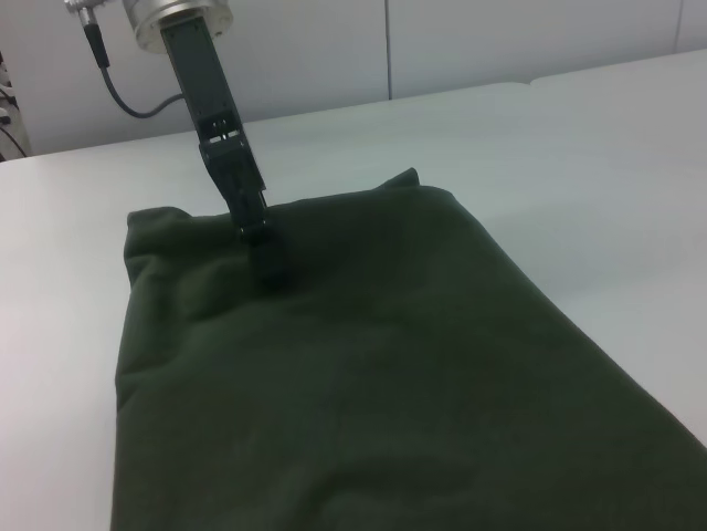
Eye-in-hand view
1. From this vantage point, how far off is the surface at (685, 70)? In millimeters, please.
812 mm
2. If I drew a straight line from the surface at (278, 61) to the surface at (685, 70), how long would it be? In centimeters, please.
48.6 cm
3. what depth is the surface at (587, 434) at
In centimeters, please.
29.6 cm
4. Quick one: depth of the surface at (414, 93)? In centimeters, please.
83.0 cm
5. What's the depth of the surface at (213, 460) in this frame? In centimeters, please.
29.1 cm
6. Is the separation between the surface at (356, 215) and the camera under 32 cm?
no
